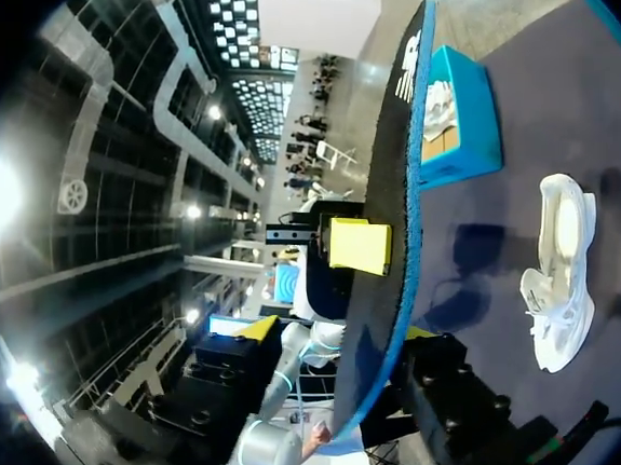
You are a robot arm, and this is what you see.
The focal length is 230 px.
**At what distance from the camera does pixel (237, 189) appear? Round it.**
7.8 m

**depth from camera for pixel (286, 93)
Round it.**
6.6 m

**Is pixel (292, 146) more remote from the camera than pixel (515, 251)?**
Yes

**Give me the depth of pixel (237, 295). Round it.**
7.2 m

